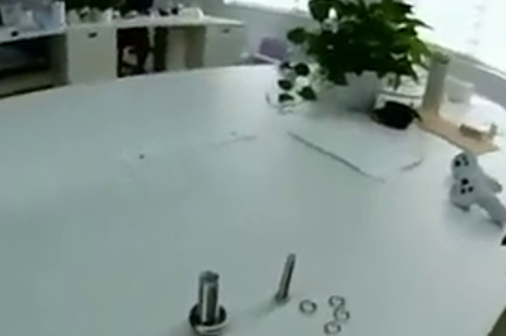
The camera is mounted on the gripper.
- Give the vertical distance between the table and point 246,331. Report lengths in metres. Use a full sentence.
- Point 246,331 is 0.000 meters above the table.
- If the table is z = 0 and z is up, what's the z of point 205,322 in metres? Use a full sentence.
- Point 205,322 is 0.018 meters above the table.
